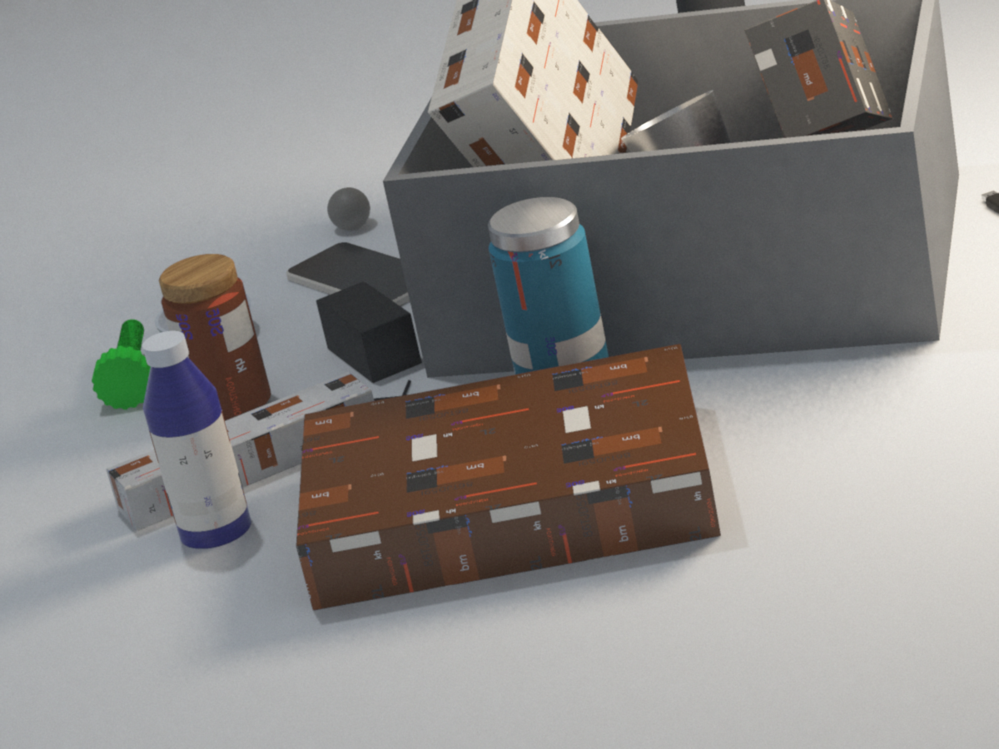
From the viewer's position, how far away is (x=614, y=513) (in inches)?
67.63

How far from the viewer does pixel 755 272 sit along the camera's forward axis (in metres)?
1.92

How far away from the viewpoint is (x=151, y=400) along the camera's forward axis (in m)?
1.81

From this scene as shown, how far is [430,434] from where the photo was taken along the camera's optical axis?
5.985 feet

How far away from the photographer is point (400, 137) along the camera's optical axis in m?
2.50

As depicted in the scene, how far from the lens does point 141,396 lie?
6.792 ft

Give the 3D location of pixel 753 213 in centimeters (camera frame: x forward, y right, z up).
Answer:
(189.9, 18.8, 11.9)

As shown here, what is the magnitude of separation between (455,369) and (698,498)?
0.35 metres

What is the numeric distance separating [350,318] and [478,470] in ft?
1.03

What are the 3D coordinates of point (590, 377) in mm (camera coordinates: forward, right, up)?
(1855, 66, -2)

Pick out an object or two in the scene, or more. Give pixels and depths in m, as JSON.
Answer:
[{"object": "bottle", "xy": [192, 447], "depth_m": 1.810}, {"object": "jar", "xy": [216, 329], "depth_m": 1.975}]

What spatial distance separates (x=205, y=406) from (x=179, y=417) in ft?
0.07

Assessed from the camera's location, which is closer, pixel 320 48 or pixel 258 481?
pixel 258 481

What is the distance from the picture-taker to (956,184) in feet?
7.02

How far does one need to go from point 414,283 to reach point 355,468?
23.2 cm

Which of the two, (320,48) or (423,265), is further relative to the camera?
(320,48)

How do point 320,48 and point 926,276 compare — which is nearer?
point 926,276

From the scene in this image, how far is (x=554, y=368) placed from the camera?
1.88 meters
